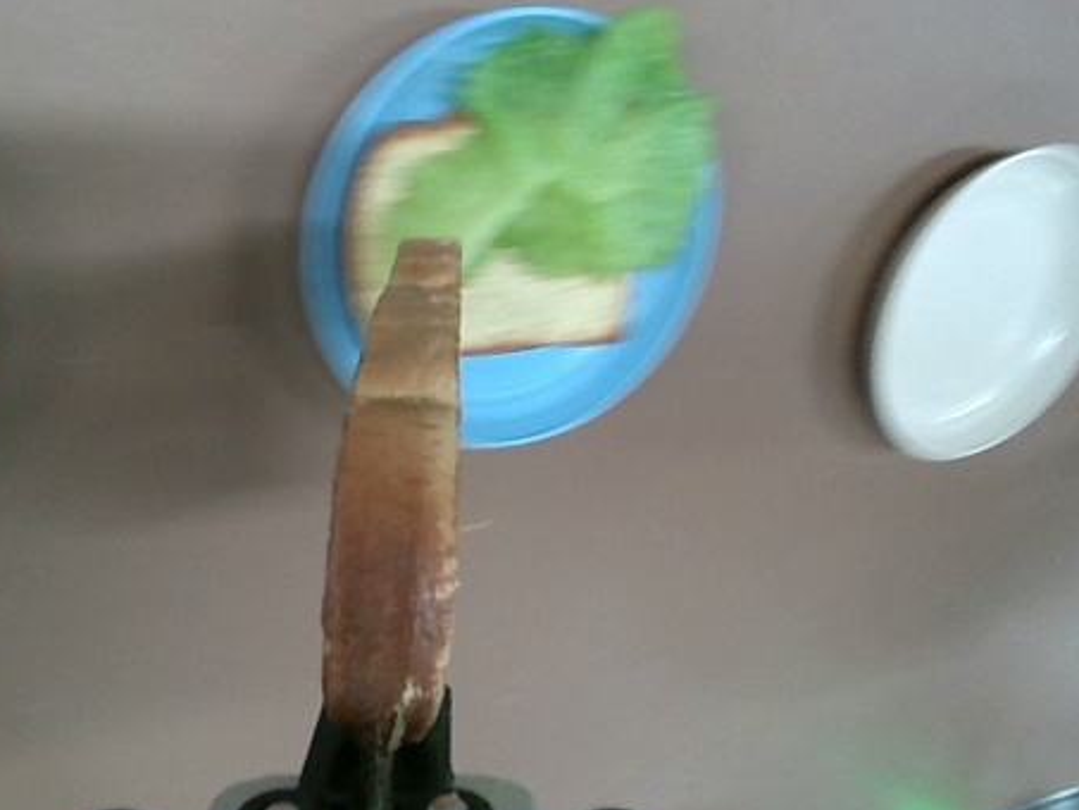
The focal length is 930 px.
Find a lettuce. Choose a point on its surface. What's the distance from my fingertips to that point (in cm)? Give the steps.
Where the fingertips would meet: pixel (385, 738), depth ≈ 16.4 cm
Lettuce: pixel (575, 175), depth ≈ 40.6 cm
Ahead = object depth - fingertip depth = 40.6 - 16.4 = 24.2 cm
Right of the fingertips ≈ 6.8 cm
Down from the fingertips ≈ -15.7 cm
Total distance = sqrt(ahead^2 + right^2 + down^2) = sqrt(24.2^2 + 6.8^2 + (-15.7)^2) = 29.6 cm
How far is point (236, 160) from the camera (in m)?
0.376
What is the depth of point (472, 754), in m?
0.563
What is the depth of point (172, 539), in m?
0.428
